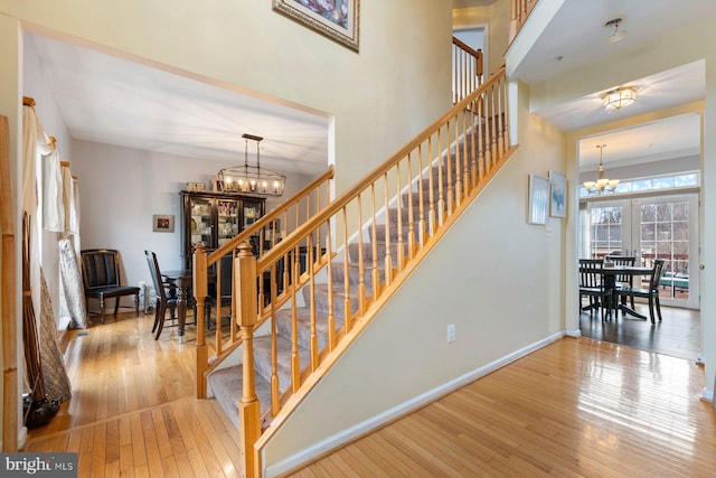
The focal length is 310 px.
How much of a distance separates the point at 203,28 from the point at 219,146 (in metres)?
3.02

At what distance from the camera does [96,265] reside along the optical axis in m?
4.61

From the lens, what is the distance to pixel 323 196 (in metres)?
5.57

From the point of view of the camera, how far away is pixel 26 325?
71.6 inches

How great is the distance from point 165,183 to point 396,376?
518cm

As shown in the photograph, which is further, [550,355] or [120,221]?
[120,221]

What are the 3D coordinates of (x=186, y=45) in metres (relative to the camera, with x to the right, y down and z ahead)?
(-1.20, -1.35, 2.14)

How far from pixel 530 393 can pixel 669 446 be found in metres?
0.75

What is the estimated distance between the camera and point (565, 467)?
1.58 meters

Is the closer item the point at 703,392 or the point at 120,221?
the point at 703,392

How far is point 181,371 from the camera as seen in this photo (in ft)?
8.98

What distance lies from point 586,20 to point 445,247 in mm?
2005

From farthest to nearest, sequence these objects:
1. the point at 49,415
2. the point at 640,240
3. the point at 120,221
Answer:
the point at 640,240
the point at 120,221
the point at 49,415

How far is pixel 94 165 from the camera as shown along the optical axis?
4738 millimetres

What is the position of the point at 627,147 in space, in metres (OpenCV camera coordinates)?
(4.57, -1.56, 5.23)

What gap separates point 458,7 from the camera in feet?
17.4

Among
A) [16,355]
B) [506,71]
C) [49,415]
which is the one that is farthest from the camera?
[506,71]

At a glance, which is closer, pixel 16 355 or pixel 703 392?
pixel 16 355

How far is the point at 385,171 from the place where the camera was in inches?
77.2

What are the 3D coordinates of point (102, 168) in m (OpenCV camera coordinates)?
(-3.98, -1.10, 4.79)

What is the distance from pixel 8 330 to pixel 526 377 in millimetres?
3440

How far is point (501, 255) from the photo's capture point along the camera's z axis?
9.29ft

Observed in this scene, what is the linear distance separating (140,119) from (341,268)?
335 centimetres
